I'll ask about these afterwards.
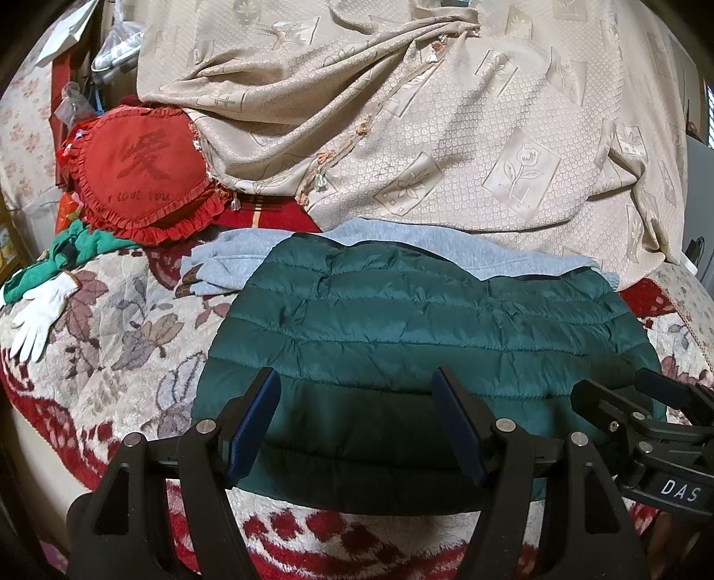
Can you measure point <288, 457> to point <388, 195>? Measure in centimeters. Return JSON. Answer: {"value_cm": 42.8}
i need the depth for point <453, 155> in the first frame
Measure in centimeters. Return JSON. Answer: {"value_cm": 42.0}
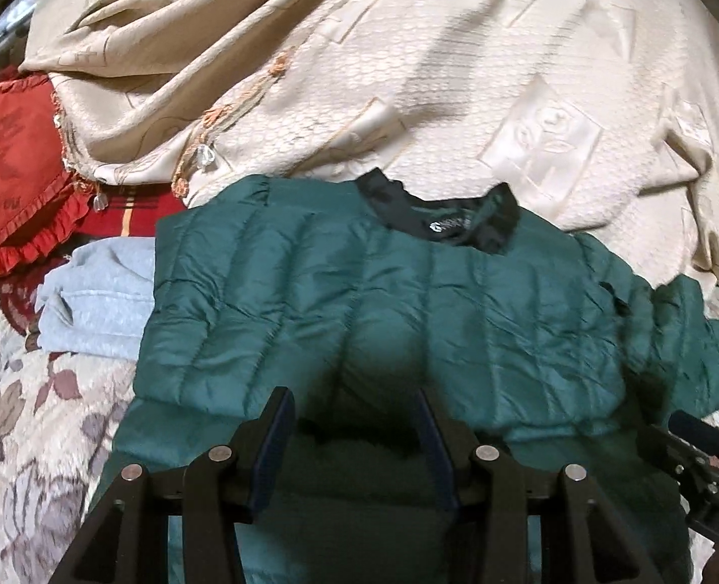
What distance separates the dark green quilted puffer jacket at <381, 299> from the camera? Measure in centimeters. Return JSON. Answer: {"value_cm": 21.1}
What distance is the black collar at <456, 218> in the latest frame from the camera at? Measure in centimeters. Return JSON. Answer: {"value_cm": 27.2}
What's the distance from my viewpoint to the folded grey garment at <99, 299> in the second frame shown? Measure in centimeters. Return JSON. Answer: {"value_cm": 22.5}
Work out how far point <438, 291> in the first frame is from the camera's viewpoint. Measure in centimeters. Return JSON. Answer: {"value_cm": 21.9}
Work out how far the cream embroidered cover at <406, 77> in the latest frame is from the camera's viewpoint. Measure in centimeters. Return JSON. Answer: {"value_cm": 24.7}
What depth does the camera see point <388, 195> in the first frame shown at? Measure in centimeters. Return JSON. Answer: {"value_cm": 45.3}
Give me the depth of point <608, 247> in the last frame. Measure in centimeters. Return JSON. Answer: {"value_cm": 32.6}
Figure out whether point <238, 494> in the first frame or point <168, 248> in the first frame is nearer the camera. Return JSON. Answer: {"value": "point <238, 494> in the first frame"}
